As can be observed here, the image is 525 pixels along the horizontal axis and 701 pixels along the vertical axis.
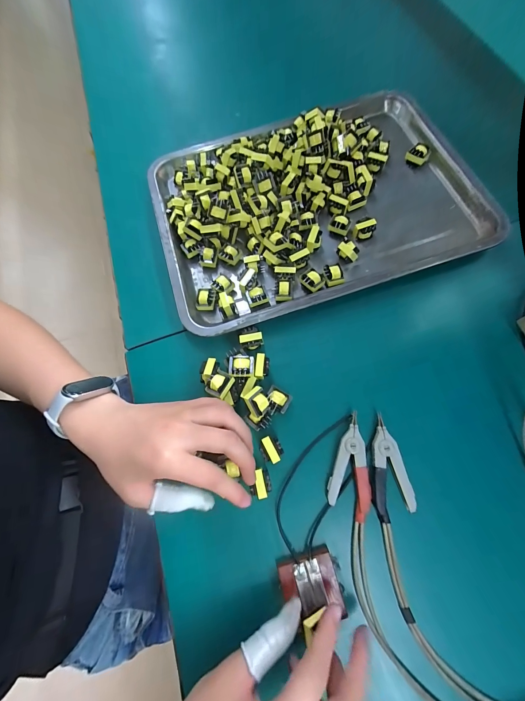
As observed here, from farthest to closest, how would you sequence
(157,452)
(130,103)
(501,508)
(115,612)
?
(130,103)
(115,612)
(501,508)
(157,452)

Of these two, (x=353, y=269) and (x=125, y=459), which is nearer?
(x=125, y=459)

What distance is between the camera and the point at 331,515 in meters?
0.278

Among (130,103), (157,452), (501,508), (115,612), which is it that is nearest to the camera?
(157,452)

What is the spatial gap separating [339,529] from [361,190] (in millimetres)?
386

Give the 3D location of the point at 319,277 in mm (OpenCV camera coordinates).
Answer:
(65, -83, 324)

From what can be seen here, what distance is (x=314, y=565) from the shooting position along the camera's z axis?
0.257 m

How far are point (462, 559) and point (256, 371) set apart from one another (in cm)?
27.8

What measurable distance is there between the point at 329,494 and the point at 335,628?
0.091m

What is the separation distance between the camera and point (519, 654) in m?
0.244

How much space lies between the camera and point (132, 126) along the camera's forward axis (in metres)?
0.755

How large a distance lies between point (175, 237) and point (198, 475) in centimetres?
27.8

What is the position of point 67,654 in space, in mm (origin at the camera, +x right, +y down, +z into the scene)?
(-211, 328, 320)

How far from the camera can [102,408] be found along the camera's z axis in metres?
0.267

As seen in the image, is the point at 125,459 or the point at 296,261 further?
the point at 296,261

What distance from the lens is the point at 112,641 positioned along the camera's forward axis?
0.346 meters

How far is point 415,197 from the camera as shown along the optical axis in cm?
37.2

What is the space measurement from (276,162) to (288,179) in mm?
28

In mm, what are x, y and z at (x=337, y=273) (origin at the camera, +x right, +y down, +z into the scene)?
(86, -89, 325)

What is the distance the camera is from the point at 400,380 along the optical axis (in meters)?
0.467

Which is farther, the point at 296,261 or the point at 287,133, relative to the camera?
the point at 287,133

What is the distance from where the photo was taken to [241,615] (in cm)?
25.7

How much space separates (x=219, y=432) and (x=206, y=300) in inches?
6.11
